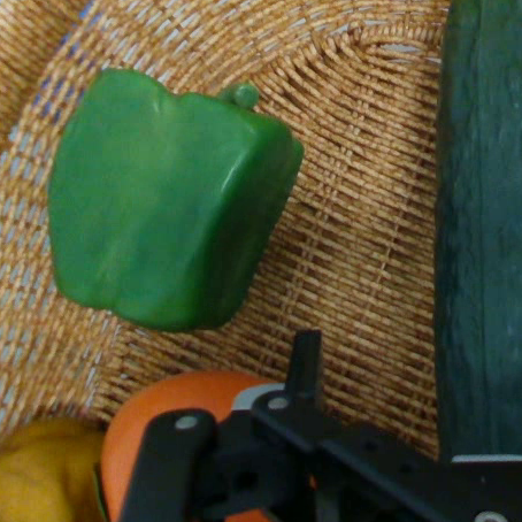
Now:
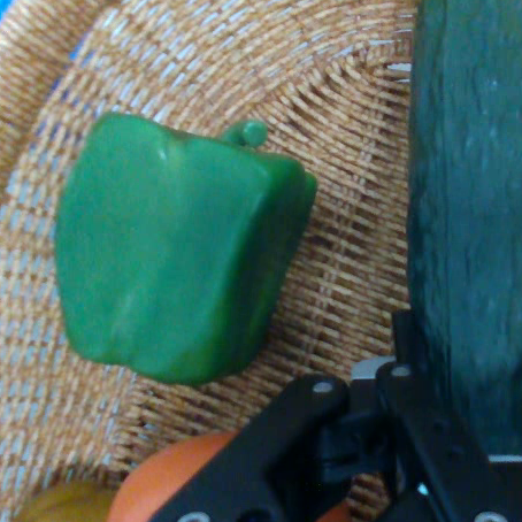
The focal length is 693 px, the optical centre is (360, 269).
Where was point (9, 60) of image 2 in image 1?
[22, 12]
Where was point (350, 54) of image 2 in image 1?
[345, 32]
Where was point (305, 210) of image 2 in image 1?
[290, 174]
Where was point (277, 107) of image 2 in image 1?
[273, 78]
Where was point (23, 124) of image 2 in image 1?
[30, 75]
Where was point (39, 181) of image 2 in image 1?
[40, 131]
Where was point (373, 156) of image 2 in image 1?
[361, 130]
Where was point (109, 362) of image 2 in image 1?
[94, 306]
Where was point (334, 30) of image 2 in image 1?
[331, 9]
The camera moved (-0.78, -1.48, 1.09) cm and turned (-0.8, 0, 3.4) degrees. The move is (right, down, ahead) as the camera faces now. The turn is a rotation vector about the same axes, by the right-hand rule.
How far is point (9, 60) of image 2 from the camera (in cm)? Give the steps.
In image 1: (22, 12)
Lens distortion: small
Corrected for the turn = (22, 12) rotated by (0.8, 0, -3.4) degrees = (5, 22)
Disparity in y = 22 - 60 = -38 px
Pixels from centre = 22 - 269 = -247 px
Depth = (focal length * move down - pixels from centre * move ahead) / disparity = (693 * (-1.48) - (-247) * 1.09) / (-38) = (-1025.64 - (-269.23)) / (-38) = -756.41 / (-38) = 19.9 cm
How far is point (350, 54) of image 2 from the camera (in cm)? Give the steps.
In image 1: (345, 32)
Lens distortion: small
Corrected for the turn = (345, 32) rotated by (0.8, 0, -3.4) degrees = (331, 22)
Disparity in y = 22 - 54 = -32 px
Pixels from centre = 22 - 269 = -247 px
Depth = (focal length * move down - pixels from centre * move ahead) / disparity = (693 * (-1.48) - (-247) * 1.09) / (-32) = (-1025.64 - (-269.23)) / (-32) = -756.41 / (-32) = 23.6 cm
